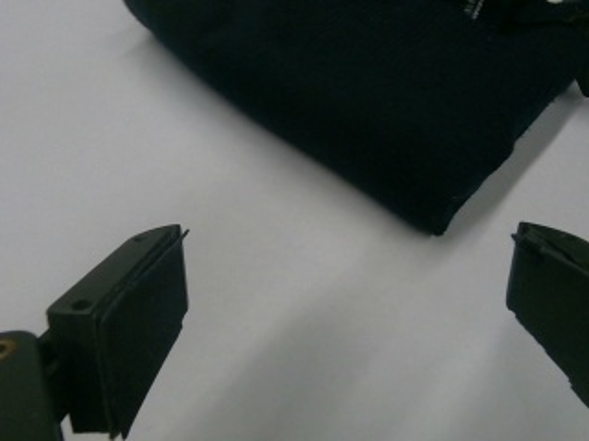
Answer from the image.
(1) is the camera less than 9 centimetres away from the surface at column 148, row 133
Write 1 for yes and 0 for no.
Solution: 0
(2) What depth does the camera see the surface at column 514, row 32 at? (in cm)
Solution: 20
(3) Which is further into the scene, the surface at column 391, row 54 or the surface at column 459, row 368?
Solution: surface at column 391, row 54
(4) Guess how far the surface at column 277, row 33 is from the lens. (in cm)
Solution: 19
(5) In this picture, how far from the camera is the surface at column 142, row 157? (in cm)
Solution: 20
